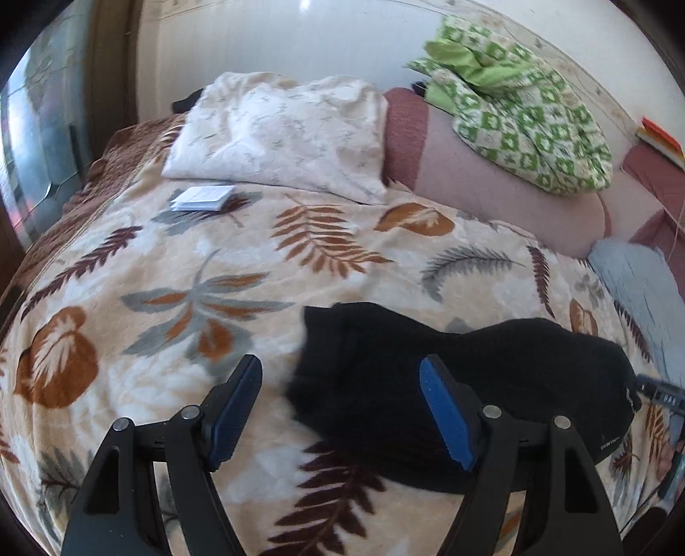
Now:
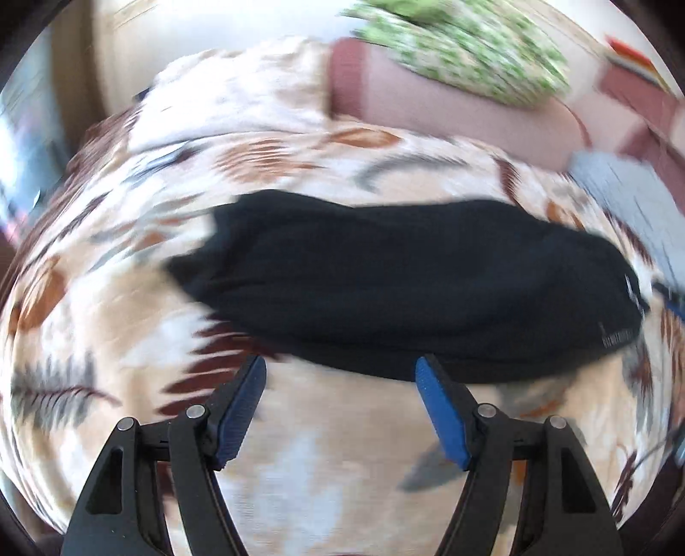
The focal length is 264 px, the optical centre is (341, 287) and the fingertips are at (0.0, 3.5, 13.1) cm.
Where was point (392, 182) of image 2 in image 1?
[454, 288]
